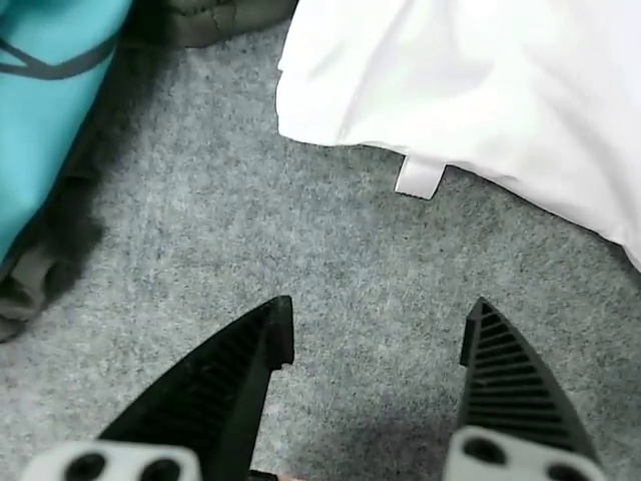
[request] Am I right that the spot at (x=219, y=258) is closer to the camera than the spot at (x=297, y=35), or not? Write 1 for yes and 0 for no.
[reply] 0
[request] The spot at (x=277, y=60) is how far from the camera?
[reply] Depth: 0.161 m.
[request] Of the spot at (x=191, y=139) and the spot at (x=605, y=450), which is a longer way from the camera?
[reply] It would be the spot at (x=605, y=450).
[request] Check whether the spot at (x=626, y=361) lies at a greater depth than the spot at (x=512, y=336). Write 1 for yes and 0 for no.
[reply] 1
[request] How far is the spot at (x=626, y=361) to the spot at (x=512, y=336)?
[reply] Roughly 0.121 m.
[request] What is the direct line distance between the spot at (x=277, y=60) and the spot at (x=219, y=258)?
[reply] Roughly 0.078 m in a straight line.
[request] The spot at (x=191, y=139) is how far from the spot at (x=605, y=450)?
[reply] I get 0.223 m.
